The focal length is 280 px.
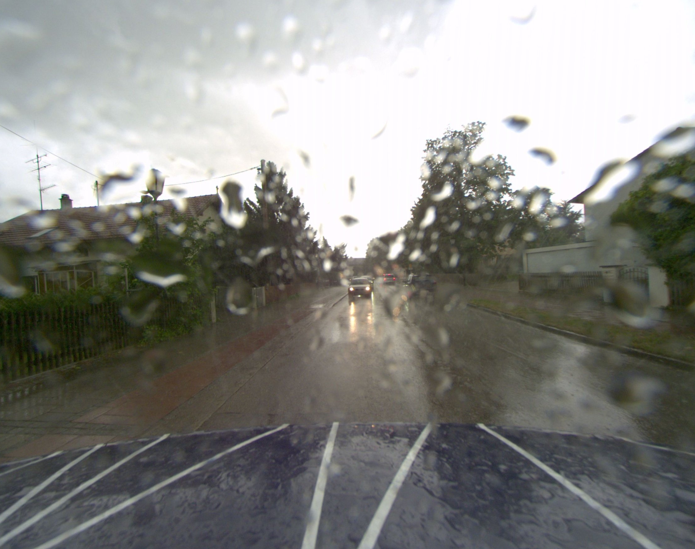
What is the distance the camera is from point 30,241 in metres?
14.3

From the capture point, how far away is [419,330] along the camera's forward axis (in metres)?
8.37

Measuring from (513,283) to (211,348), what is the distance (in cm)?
2386

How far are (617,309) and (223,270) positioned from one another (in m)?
15.8

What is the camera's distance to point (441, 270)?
3435 cm

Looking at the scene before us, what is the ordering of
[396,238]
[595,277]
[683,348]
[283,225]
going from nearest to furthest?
1. [683,348]
2. [595,277]
3. [283,225]
4. [396,238]

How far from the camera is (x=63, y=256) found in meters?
15.0

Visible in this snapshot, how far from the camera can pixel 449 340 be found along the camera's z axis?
7120mm

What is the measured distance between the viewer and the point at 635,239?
9714 mm

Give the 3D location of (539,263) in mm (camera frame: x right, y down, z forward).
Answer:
(14891, -859, 22704)

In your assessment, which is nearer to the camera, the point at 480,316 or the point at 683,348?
the point at 683,348

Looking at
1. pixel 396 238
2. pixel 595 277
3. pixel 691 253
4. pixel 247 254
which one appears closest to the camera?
pixel 691 253

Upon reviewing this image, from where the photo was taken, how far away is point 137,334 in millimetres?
6112

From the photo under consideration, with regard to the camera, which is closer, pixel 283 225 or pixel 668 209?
pixel 668 209

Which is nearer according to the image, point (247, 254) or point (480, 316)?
point (480, 316)

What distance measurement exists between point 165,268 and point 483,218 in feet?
87.7

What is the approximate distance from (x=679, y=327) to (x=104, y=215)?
27434 mm

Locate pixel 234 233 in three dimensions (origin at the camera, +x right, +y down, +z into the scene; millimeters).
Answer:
(-5650, -2052, 13917)

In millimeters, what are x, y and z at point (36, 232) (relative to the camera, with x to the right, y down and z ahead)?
(-18598, -2506, 16201)

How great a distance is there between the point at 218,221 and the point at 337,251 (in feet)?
148

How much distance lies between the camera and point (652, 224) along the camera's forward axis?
8.82 m

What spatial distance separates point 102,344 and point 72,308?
276 cm

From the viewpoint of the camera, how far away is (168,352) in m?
6.59
